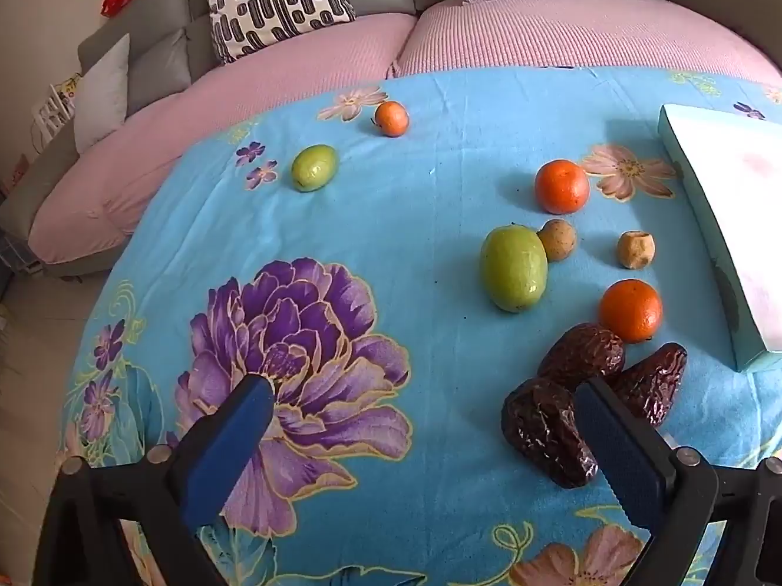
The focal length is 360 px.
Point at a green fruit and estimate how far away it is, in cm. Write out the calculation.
Pixel: (514, 264)
Opposite edges: (505, 226), (523, 309)
Span in pixels = sqrt((523 - 505)^2 + (309 - 226)^2) = 85 px
True span ≈ 4.7 cm
Distance = focal length * true span / span in pixels = 360 * 4.7 / 85 = 19.9 cm
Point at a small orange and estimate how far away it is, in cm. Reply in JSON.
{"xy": [632, 307], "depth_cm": 16.3}
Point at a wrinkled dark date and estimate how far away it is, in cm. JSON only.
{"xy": [537, 421], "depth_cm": 13.7}
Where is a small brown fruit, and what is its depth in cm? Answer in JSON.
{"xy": [635, 245], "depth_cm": 19.0}
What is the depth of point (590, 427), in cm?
9.2
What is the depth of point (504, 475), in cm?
15.0
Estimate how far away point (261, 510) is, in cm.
15.5
